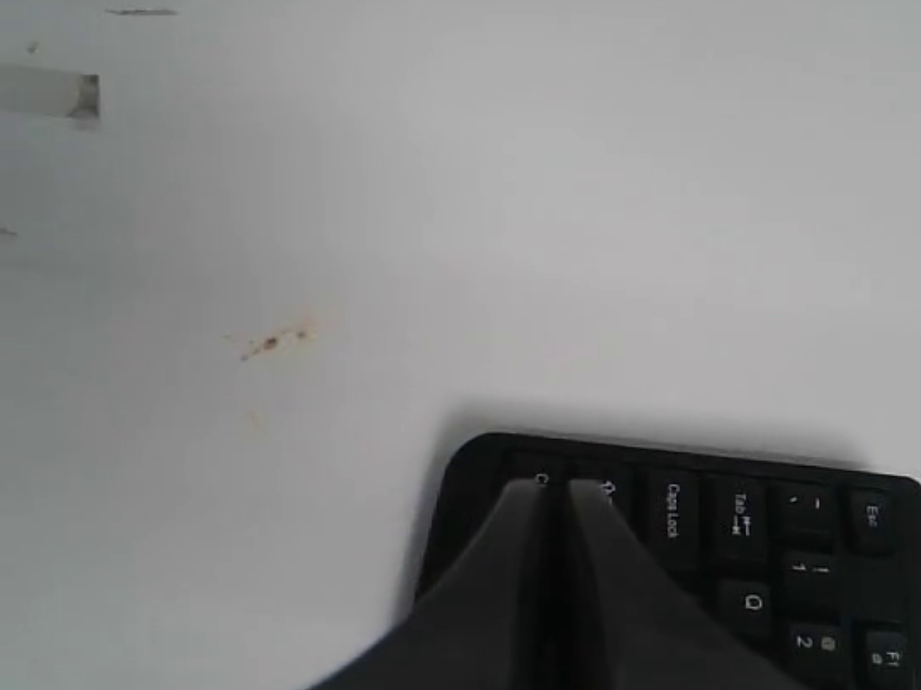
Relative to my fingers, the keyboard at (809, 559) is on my right.
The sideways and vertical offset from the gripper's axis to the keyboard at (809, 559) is 0.072 m to the right and 0.060 m down.
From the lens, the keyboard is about 0.229 m away.
